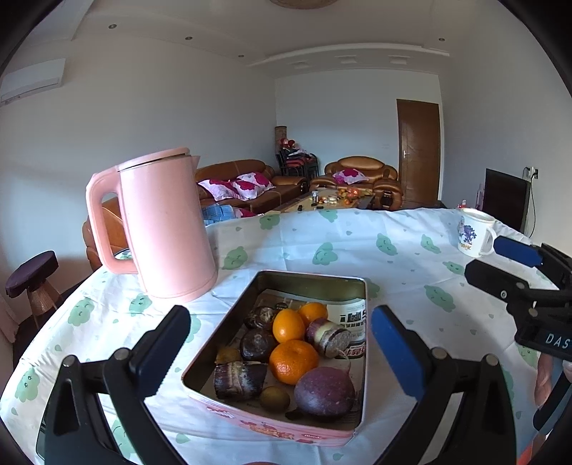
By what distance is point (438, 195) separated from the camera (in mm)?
3454

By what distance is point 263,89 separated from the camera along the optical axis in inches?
146.47

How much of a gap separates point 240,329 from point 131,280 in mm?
262

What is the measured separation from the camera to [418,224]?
456 millimetres

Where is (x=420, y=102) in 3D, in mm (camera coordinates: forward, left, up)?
(2892, -2709, 2736)

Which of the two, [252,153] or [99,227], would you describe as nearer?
[99,227]

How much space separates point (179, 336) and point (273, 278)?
226mm

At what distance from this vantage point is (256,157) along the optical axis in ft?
12.796

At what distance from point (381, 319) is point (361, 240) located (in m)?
0.385

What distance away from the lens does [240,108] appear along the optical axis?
330.5 centimetres

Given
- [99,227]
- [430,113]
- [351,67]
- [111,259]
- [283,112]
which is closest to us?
[99,227]

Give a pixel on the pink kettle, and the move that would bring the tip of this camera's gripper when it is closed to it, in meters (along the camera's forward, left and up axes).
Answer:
(168, 229), offset (0.146, 0.155, 0.056)

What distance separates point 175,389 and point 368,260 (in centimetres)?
37.5

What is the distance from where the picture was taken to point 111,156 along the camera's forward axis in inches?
65.71

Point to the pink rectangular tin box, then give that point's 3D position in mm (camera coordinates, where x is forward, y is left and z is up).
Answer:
(311, 283), at (293, -43, -52)

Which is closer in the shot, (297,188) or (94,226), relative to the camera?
(94,226)

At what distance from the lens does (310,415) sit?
0.131m

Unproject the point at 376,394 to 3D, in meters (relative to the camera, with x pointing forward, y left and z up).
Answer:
(0.159, -0.093, -0.144)

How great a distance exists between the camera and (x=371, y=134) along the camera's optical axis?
362.0 centimetres
